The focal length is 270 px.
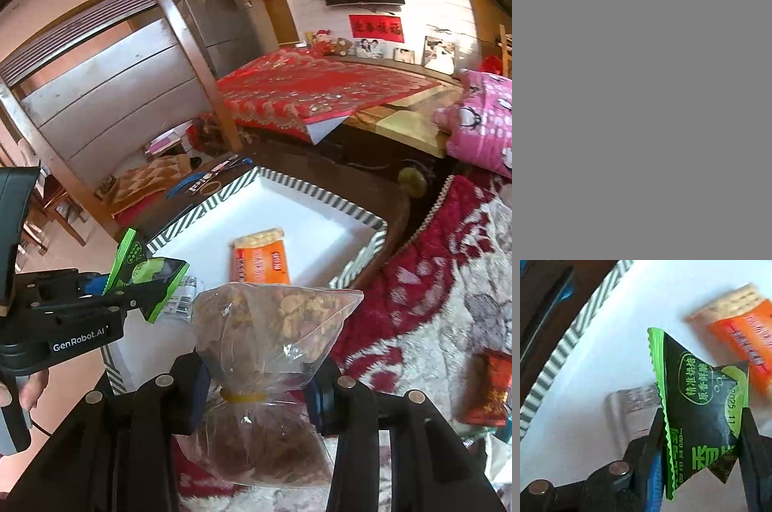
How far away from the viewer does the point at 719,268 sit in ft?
0.827

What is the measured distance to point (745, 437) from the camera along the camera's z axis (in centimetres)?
9.4

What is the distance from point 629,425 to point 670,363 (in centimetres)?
12.3

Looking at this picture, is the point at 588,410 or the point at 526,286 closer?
the point at 588,410

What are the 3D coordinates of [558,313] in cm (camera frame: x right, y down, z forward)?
(-9.4, -7.2, 26.9)

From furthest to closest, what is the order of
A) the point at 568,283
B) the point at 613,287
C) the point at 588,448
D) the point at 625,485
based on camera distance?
the point at 568,283, the point at 613,287, the point at 588,448, the point at 625,485

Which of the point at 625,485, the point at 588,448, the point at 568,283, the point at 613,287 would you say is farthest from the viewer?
the point at 568,283

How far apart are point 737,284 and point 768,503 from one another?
0.227 meters

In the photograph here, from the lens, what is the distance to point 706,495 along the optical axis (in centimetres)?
18.4

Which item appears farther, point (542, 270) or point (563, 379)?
point (542, 270)

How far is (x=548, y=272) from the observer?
0.282 metres

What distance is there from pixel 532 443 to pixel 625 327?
13.2 cm

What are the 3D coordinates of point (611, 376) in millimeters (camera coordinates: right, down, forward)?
(-29, -8, 230)

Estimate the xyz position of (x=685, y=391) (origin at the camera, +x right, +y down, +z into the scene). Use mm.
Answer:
(14, 2, 96)

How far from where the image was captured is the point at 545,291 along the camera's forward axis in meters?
0.270

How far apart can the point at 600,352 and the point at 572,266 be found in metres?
0.116

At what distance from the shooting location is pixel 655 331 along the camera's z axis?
98 millimetres

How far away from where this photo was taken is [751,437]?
0.302ft

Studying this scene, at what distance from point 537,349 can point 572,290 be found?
75mm

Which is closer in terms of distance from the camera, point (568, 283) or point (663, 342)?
point (663, 342)

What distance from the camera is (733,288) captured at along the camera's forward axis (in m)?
0.241

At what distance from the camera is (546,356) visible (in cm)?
25.3

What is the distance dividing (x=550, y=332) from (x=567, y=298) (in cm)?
4.3
